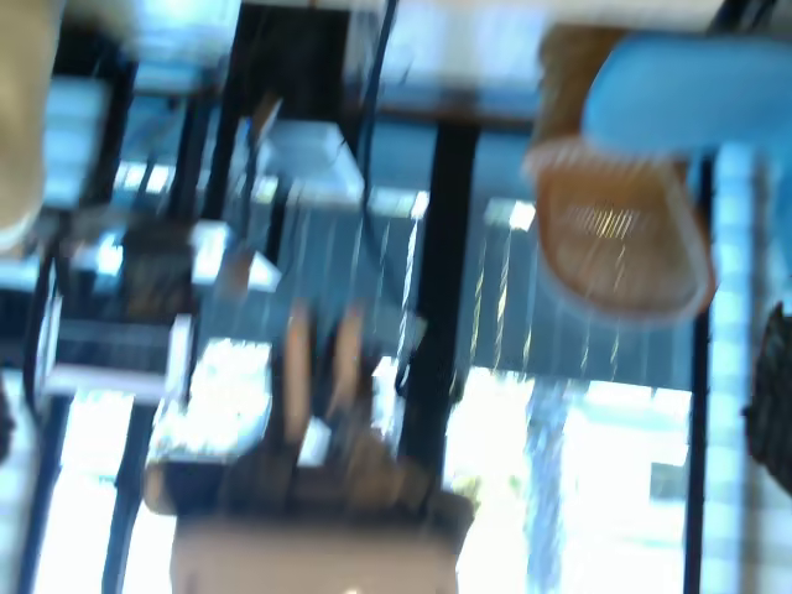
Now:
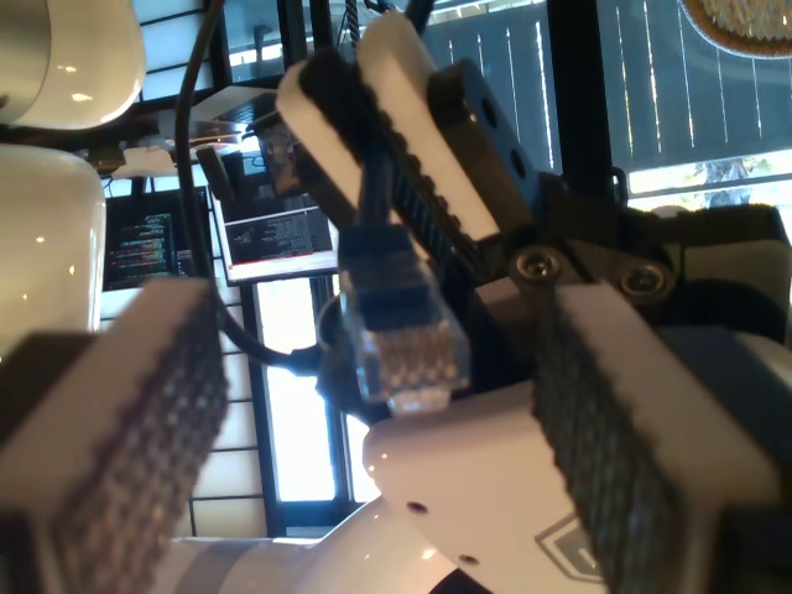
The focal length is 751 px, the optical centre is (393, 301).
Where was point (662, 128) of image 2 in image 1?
[503, 342]
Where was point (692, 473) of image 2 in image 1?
on the gripper
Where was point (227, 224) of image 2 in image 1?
[61, 326]
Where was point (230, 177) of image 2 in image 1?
[81, 288]
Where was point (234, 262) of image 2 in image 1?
[57, 371]
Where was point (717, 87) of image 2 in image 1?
[555, 318]
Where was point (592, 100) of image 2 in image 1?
[448, 304]
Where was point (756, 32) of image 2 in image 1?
[595, 285]
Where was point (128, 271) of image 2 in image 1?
out of view
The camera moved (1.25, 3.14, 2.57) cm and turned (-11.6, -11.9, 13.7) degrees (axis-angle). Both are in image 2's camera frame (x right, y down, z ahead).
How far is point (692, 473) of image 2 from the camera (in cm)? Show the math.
Match in image 1: it moves with the camera, so can't triangulate
Estimated depth ≈ 7.0 cm
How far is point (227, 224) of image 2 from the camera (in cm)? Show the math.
Match in image 1: (61, 326)
Lens distortion: small
With the camera's turn undone = (61, 326) rotated by (11.6, 11.9, -13.7) degrees = (229, 233)
Parallax in y = 233 - 224 = 9 px, too small to triangulate
Estimated depth ≈ 234.4 cm
